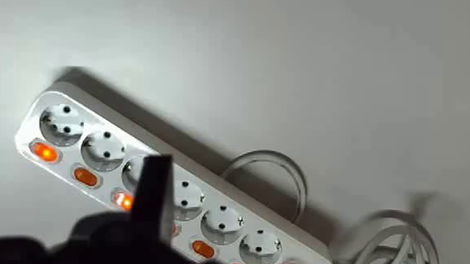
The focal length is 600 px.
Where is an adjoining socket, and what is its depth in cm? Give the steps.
Location: (61, 119)
Edge pixels: (47, 108), (75, 142)
Size in the image = sqrt((75 - 47)**2 + (142 - 108)**2) = 44 px
Actual size ~ 3.9 cm
Distance from the camera = focal length * actual size / size in the image = 600 * 3.9 / 44 = 53.2 cm
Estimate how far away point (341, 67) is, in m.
0.54
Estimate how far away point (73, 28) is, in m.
0.53
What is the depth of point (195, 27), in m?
0.53
